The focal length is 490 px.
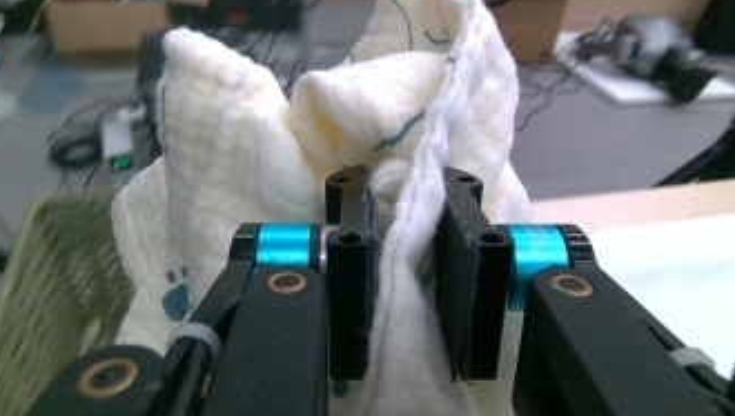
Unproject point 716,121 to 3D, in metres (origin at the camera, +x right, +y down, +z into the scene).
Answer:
(1.540, -0.387, 2.156)

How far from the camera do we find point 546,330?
6.6cm

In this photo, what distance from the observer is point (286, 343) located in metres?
0.058

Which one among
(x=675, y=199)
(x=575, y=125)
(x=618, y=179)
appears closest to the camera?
(x=675, y=199)

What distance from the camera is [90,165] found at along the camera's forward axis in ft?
5.265

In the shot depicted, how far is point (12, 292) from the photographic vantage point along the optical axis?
0.780ft

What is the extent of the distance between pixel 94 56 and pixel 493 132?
257.9cm

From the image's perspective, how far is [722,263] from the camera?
467 mm

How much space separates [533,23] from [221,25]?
5.287 feet

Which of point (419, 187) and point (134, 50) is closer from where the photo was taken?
point (419, 187)

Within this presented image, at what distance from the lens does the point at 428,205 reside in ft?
0.304

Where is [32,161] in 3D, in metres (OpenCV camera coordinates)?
(-1.162, -0.162, 1.622)

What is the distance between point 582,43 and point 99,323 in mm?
2709

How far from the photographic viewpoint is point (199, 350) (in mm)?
61

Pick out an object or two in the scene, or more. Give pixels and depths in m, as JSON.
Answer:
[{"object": "cream muslin cloth", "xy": [248, 152], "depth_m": 0.120}]

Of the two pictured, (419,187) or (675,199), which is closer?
(419,187)

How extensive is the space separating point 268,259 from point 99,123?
202.7 cm

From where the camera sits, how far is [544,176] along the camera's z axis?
174.6 centimetres
